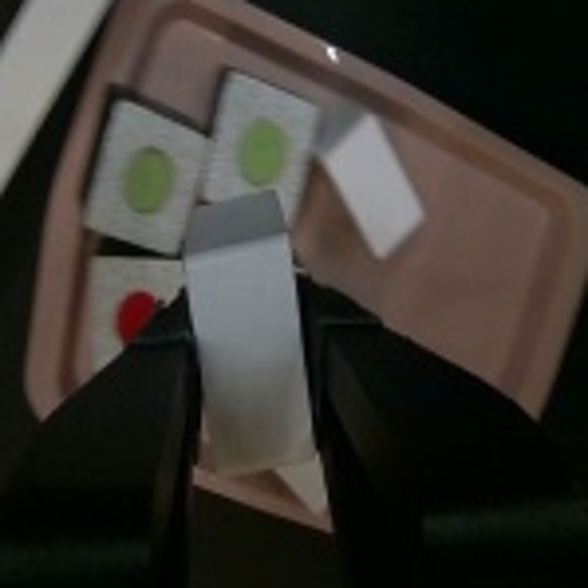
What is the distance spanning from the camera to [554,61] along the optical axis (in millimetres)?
285

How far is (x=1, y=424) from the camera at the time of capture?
274mm

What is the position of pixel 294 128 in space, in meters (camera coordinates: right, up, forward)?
(0.000, 0.050, 0.249)

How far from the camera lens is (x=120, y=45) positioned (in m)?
0.23

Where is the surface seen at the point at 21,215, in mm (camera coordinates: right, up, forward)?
(-115, 25, 251)

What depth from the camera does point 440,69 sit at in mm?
275

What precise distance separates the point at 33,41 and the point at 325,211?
0.444 feet

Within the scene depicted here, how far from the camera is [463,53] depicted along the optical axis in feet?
0.90

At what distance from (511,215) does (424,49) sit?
7.4 centimetres

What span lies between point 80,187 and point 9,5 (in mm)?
59

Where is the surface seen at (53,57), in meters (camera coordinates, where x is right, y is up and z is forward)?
(-0.088, 0.065, 0.216)

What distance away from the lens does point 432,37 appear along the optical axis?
0.27 m

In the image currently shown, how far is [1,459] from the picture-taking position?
0.28 m

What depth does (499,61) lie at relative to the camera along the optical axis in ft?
0.92

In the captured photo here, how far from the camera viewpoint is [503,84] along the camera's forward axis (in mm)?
283
